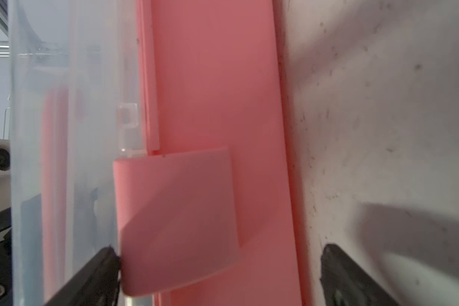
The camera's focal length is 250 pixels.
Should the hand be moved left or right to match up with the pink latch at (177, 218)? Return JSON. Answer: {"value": "left"}
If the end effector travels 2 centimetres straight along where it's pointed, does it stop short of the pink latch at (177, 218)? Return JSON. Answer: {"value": false}
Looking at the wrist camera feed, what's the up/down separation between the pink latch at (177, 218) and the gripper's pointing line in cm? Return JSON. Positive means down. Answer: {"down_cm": -1.0}
